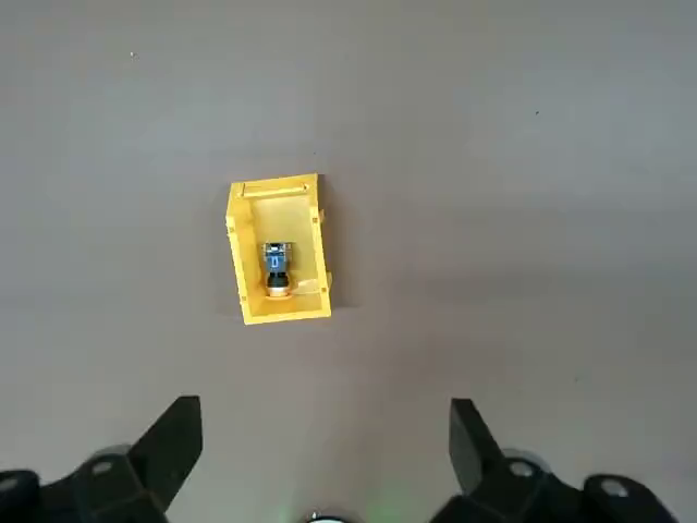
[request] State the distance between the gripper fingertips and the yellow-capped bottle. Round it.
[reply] 42 cm.
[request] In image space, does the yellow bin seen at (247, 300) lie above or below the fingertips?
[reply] Above.
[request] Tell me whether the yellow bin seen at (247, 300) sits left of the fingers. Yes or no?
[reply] Yes.
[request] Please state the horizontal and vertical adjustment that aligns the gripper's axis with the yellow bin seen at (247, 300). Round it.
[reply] Left: 13 cm / down: 4 cm.
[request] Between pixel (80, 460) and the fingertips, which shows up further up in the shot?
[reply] The fingertips.
